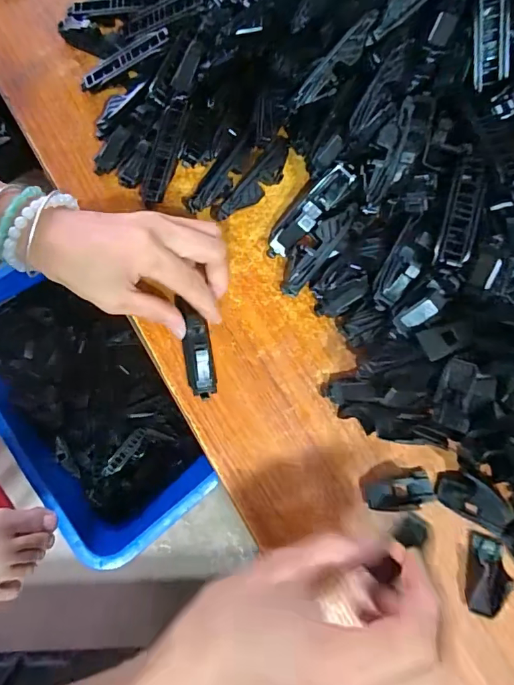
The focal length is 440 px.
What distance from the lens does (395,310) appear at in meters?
0.31

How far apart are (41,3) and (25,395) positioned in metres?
0.50

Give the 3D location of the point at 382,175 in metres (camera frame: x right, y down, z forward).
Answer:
(0.083, -0.120, 0.312)

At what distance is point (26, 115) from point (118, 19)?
0.365 feet

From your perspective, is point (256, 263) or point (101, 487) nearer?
point (256, 263)

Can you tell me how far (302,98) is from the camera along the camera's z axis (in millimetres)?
302

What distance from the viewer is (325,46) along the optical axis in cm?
29.1

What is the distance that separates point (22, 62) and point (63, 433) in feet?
1.59

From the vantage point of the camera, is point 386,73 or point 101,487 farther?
point 101,487

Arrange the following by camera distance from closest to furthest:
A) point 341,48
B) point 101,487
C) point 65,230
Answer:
point 65,230, point 341,48, point 101,487

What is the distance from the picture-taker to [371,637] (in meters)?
0.22

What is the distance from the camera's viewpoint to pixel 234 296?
1.045ft

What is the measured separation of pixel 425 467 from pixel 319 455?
0.07m

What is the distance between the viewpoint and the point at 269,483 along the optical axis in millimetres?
310

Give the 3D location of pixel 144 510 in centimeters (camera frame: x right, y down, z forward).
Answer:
(-17.1, 23.0, 66.1)

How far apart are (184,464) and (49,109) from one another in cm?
52.8

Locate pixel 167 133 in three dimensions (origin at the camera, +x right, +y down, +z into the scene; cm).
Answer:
(-6.7, -15.7, 29.7)

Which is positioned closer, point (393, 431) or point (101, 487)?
point (393, 431)

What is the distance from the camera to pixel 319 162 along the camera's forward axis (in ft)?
1.03

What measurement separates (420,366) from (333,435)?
0.07m

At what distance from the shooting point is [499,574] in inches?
12.69

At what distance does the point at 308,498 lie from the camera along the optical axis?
0.31m

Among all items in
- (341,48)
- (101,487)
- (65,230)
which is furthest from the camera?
(101,487)
